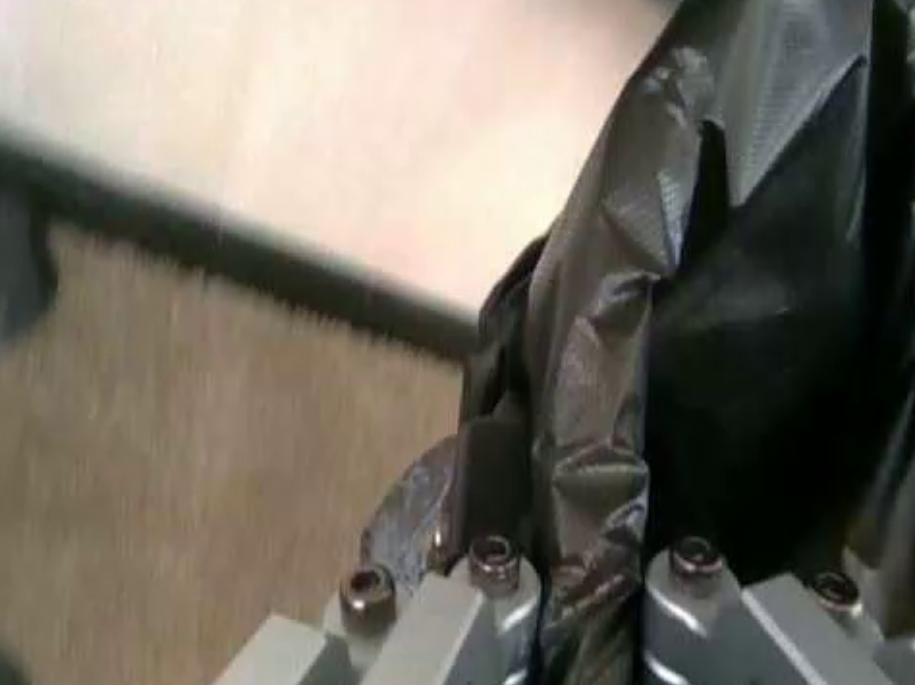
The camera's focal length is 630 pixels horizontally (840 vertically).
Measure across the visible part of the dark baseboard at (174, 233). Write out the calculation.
Actual size ≈ 3.5 cm
Edge pixels: (166, 257), (185, 206)
Size in pixels = √((185 - 166)² + (257 - 206)²) = 54 px
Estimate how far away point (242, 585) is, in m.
0.396
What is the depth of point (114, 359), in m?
0.384
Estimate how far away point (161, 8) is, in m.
0.288
